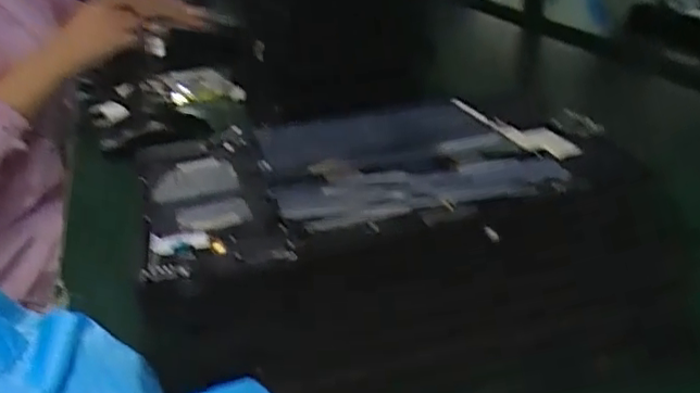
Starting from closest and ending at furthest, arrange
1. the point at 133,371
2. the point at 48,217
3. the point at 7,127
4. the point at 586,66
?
the point at 133,371 → the point at 7,127 → the point at 48,217 → the point at 586,66

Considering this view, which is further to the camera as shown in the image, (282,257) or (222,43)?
(222,43)

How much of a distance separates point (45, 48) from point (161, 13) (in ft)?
0.599

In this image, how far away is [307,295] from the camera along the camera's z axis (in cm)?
27.4

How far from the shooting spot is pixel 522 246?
303mm

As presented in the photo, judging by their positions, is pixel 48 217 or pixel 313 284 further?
pixel 48 217

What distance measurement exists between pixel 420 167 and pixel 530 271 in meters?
0.078

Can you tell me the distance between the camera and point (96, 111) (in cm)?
74.5

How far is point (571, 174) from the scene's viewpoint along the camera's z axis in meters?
0.321

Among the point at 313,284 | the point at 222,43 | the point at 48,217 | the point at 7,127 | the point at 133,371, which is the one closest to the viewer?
the point at 313,284

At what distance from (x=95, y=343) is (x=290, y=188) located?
0.114 meters

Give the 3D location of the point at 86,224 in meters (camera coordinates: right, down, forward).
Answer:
(-0.373, 0.039, 0.960)

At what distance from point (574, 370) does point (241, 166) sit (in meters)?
0.196

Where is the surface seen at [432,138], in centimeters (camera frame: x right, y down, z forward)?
(4.5, -3.2, 37.4)

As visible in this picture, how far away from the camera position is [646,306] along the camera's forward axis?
1.061ft

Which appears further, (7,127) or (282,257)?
(7,127)

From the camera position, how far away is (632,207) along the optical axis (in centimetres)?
31.3

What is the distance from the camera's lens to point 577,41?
112.9 cm

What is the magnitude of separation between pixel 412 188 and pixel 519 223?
52mm

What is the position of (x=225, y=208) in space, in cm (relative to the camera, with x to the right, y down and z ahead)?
(-5.7, 0.6, 31.0)

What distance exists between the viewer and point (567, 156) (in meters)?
0.339

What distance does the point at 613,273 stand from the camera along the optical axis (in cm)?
31.7

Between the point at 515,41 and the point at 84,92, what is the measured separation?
2.602 ft
